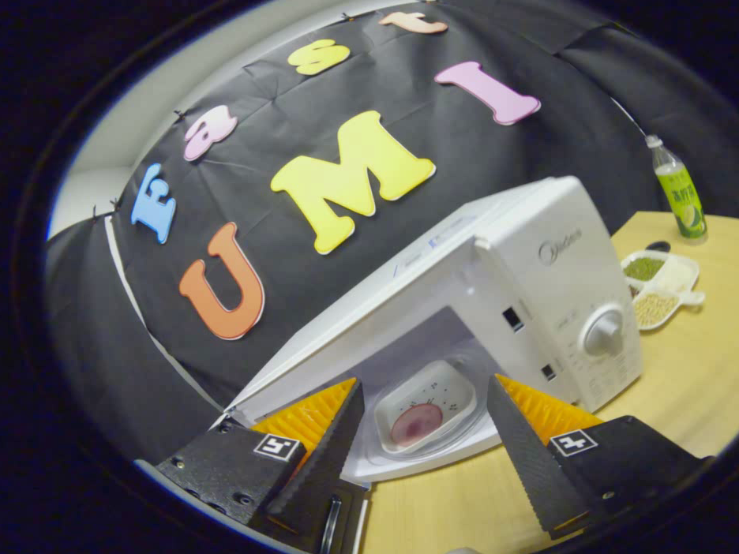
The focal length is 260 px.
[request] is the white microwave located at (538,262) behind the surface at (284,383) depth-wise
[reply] No
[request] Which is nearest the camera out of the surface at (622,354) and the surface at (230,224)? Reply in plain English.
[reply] The surface at (622,354) sits closer.
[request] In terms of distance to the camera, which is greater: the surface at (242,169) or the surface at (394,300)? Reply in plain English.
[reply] The more distant is the surface at (242,169).
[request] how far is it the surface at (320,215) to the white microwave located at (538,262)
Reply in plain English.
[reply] That's roughly 55.8cm.
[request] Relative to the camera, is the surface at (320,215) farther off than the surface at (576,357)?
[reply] Yes
